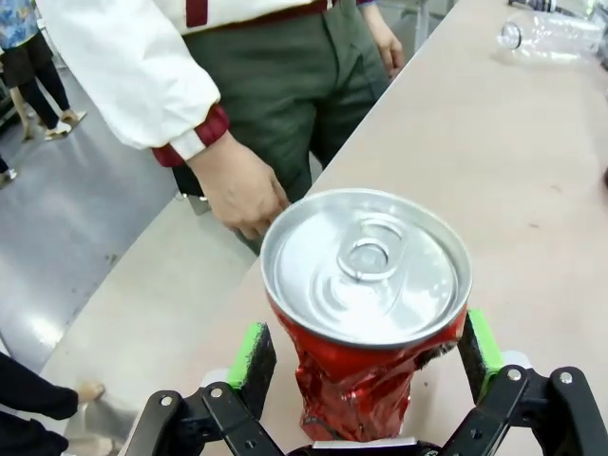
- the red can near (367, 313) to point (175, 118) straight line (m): 0.283
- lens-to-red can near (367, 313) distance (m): 0.072
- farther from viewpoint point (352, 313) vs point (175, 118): point (175, 118)
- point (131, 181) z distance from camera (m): 1.706
